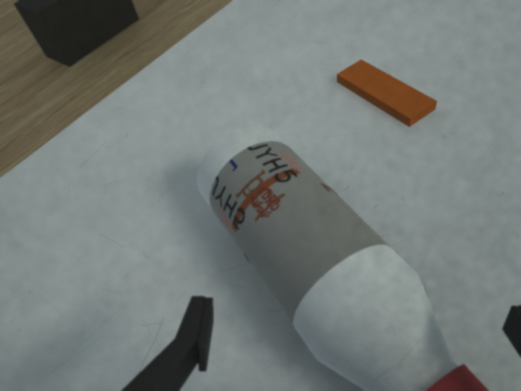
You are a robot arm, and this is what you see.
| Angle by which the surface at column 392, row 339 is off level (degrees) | 26 degrees |
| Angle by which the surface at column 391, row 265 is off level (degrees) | 32 degrees |
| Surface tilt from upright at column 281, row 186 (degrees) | 89 degrees |
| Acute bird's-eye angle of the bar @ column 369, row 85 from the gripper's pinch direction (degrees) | 53 degrees |
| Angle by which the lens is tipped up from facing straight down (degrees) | 40 degrees |
